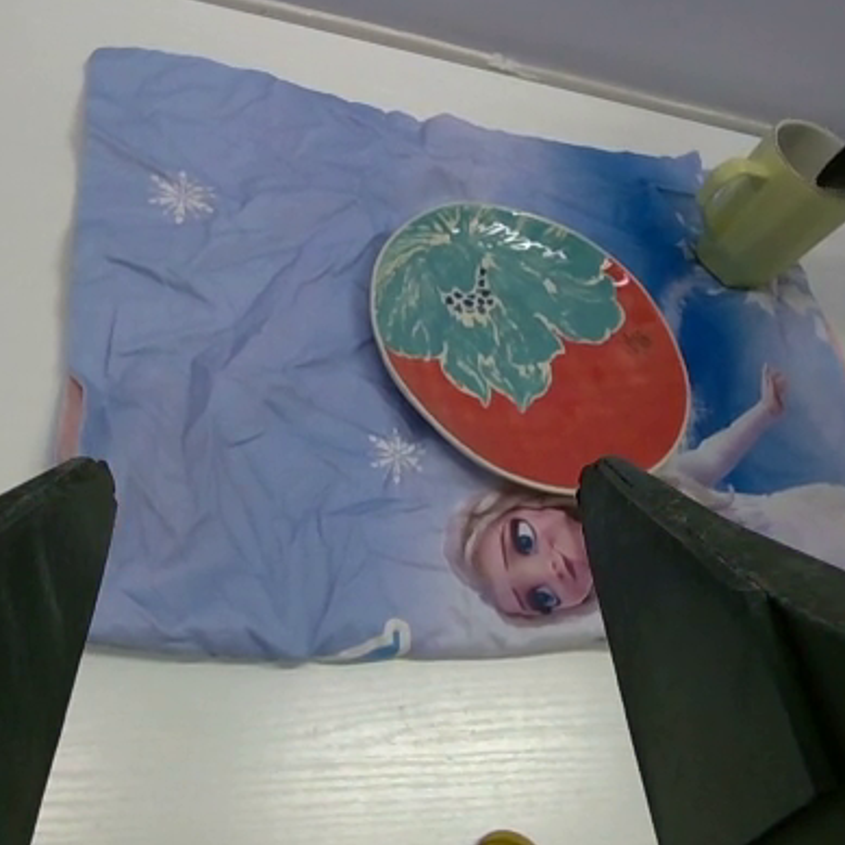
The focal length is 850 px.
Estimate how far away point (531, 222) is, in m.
0.580
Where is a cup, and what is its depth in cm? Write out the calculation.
Location: (767, 209)
Opposite edges: (738, 159), (807, 248)
Span in pixels = √((807 − 738)² + (248 − 159)²) = 113 px
Physical span ≈ 8.3 cm
Depth = focal length × physical span ÷ span in pixels = 850 × 8.3 ÷ 113 = 62.4 cm
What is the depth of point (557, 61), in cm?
75.4
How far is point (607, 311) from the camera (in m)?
0.568
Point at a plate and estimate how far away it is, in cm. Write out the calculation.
Location: (520, 339)
Opposite edges: (406, 223), (650, 467)
Span in pixels = √((650 − 406)² + (467 − 223)²) = 345 px
Physical span ≈ 21.0 cm
Depth = focal length × physical span ÷ span in pixels = 850 × 21.0 ÷ 345 = 51.7 cm
